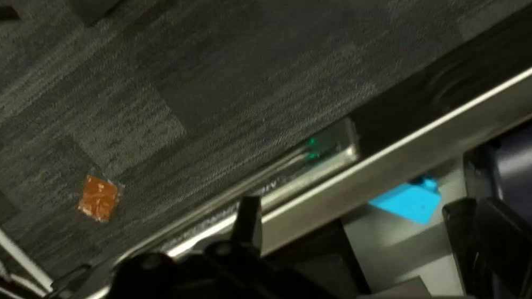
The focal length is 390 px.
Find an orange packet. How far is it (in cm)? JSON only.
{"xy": [98, 197], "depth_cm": 131.3}
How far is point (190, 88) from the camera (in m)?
1.130
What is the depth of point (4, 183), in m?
1.314
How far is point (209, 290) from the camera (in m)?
0.112
